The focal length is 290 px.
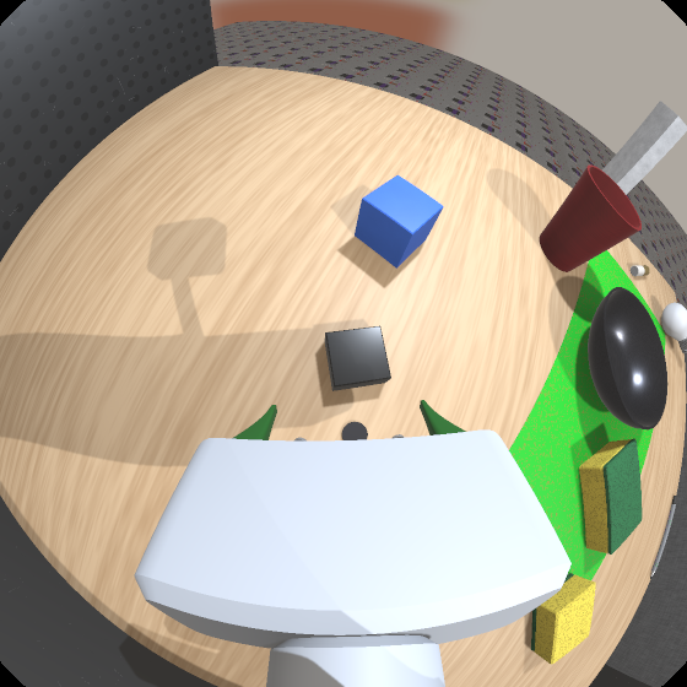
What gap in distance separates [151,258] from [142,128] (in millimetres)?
310

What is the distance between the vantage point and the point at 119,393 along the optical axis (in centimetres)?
18.7

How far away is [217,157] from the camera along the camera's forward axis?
10.82 inches

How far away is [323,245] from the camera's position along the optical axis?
9.62 inches

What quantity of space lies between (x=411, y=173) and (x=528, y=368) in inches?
9.60

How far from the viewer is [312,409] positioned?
202mm

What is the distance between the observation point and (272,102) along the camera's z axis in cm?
32.6

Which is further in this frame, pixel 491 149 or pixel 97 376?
pixel 491 149

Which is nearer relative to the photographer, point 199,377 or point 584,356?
point 199,377

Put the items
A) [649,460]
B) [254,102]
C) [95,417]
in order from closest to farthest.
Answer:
[95,417] < [649,460] < [254,102]

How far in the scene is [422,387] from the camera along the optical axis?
0.214m

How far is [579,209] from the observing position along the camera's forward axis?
0.201 meters

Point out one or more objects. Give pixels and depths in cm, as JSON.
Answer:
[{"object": "coin", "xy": [355, 432], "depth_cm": 19.7}, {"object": "sponge", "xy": [611, 495], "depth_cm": 15.8}, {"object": "block", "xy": [356, 358], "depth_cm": 19.5}, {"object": "bulb", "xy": [669, 324], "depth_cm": 25.8}, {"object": "bowl", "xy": [627, 360], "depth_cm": 23.7}, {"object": "battery", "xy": [639, 270], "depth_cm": 28.7}]

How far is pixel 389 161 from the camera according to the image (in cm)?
29.3

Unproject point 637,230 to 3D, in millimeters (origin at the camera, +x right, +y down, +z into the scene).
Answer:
(283, -109, 162)

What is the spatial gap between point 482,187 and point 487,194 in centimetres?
1.3

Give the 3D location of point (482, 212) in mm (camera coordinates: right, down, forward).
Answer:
(158, -149, 283)

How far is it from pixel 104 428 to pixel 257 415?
0.138 metres
